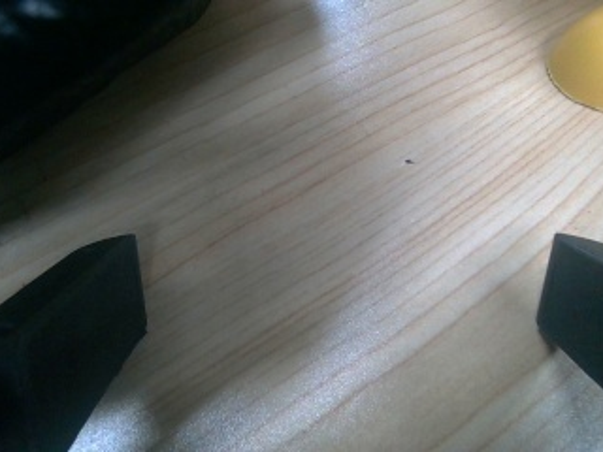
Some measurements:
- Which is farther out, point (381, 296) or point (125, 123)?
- Point (125, 123).
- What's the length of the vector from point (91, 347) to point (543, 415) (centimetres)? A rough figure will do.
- ~9 centimetres.
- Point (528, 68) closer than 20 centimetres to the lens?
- Yes.
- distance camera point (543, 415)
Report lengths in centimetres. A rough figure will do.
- ~9 centimetres.
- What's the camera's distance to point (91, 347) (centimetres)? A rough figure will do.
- ~7 centimetres.
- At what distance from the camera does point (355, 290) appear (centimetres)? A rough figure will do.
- ~10 centimetres.
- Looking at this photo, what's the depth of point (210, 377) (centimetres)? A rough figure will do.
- ~9 centimetres.
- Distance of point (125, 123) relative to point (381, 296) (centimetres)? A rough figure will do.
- ~9 centimetres.
